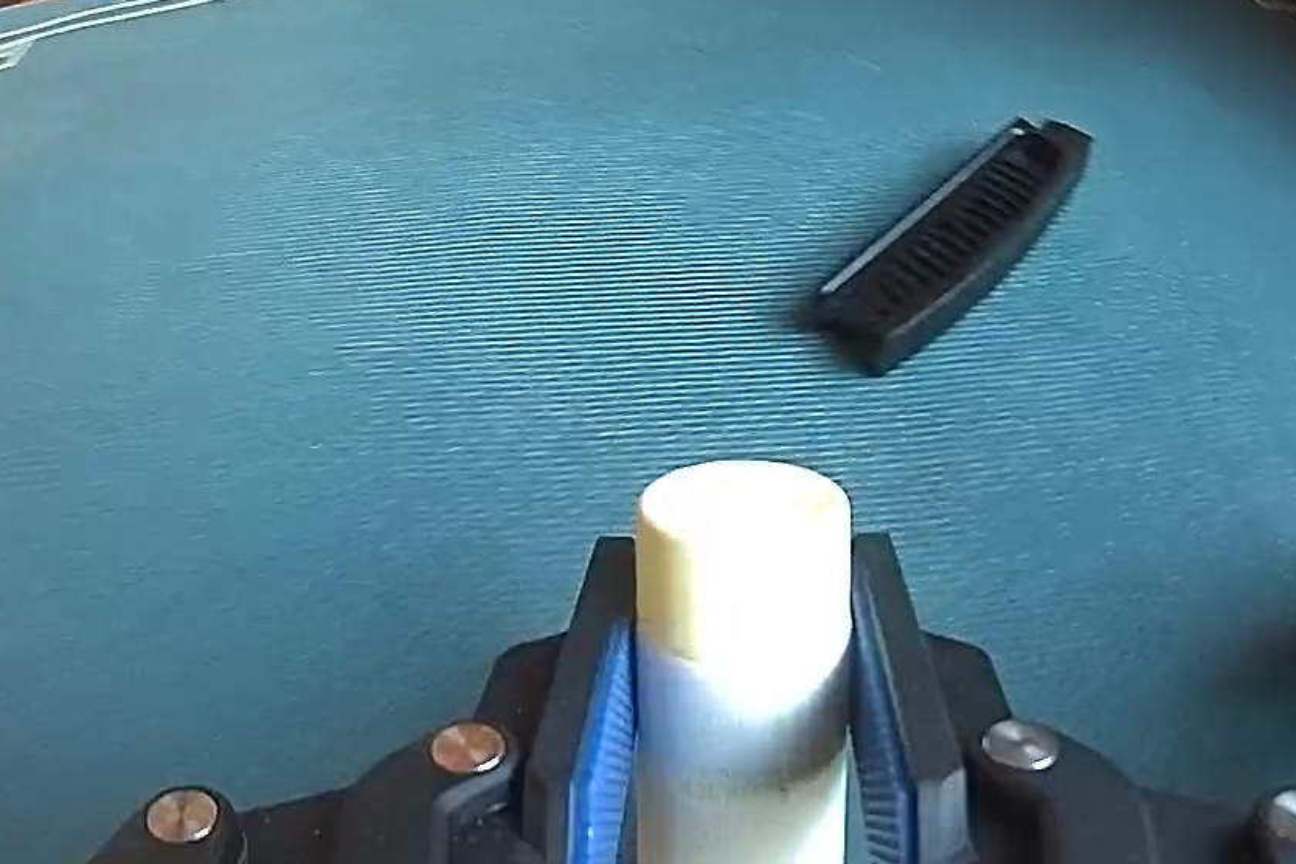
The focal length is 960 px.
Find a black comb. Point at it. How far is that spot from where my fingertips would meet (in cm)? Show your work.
Where the fingertips would meet: pixel (736, 572), depth ≈ 13.1 cm
Black comb: pixel (924, 275), depth ≈ 23.0 cm
Ahead = object depth − fingertip depth = 23.0 − 13.1 = 9.9 cm
Right of the fingertips ≈ 4.6 cm
Down from the fingertips ≈ -4.7 cm
Total distance = √(ahead² + right² + down²) = √(9.9² + 4.6² + (-4.7)²) = 11.9 cm
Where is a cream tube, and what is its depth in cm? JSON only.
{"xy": [742, 548], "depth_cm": 10.0}
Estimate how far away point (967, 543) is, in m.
0.19
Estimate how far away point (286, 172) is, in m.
0.28
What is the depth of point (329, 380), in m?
0.22
